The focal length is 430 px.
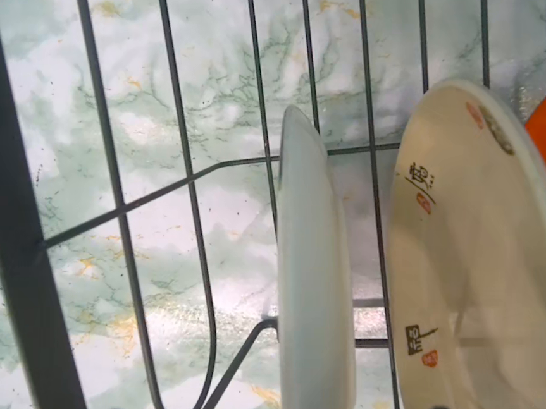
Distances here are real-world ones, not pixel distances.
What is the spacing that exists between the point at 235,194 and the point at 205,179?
0.019 meters

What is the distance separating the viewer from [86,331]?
28.8 cm

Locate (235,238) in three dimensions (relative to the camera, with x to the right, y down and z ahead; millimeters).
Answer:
(-22, 18, 253)

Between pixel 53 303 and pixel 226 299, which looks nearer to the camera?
pixel 53 303

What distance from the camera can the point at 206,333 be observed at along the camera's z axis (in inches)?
10.67

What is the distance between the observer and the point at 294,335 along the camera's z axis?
11.4cm

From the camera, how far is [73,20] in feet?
0.798

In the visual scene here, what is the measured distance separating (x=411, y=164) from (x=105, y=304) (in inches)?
8.32

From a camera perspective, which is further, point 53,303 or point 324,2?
point 324,2

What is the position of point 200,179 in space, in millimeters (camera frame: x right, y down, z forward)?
(-42, -14, 250)

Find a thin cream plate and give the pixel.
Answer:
(314,281)

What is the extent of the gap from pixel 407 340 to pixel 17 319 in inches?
5.80

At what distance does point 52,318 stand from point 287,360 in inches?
2.50

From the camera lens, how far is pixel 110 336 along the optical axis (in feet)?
0.935

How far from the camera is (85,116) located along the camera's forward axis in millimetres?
255

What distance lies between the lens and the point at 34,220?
4.26 inches

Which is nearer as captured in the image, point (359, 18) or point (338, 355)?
point (338, 355)

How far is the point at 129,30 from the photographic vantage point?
0.783 ft
